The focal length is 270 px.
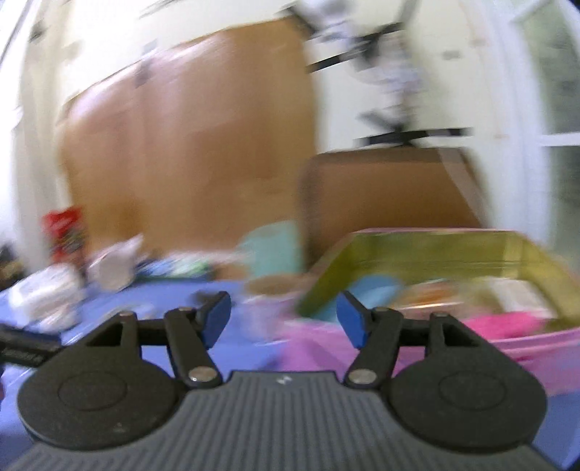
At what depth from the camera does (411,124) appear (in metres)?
0.445

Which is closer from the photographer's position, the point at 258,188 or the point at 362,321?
the point at 362,321

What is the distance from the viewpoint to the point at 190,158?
1.762 feet

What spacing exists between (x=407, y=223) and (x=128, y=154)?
0.635 m

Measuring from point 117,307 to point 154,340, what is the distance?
1.332 ft

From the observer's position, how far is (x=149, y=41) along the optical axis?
0.499 meters

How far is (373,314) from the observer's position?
3.58 inches

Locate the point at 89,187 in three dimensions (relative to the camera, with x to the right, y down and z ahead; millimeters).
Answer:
(-535, -123, 604)

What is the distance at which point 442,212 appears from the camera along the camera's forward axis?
1.401ft

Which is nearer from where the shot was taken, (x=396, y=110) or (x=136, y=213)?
(x=396, y=110)

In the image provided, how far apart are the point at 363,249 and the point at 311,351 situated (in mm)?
294

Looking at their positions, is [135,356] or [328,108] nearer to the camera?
[135,356]

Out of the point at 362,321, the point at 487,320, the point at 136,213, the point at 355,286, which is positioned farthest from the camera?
the point at 136,213

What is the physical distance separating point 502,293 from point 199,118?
1.970 ft

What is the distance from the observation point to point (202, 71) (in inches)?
19.21

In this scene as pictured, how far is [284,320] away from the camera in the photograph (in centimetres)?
20.4

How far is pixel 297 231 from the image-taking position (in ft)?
1.678

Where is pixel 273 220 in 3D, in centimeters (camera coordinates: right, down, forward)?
(-1.8, -2.2, 53.3)

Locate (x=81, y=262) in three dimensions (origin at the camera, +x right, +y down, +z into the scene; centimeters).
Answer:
(-46.9, 7.2, 49.8)

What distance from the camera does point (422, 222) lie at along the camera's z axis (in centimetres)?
43.9

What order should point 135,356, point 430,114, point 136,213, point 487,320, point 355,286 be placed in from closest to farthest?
point 135,356 < point 487,320 < point 355,286 < point 430,114 < point 136,213

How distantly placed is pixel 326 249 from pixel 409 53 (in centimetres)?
43.8

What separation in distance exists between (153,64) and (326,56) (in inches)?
16.01
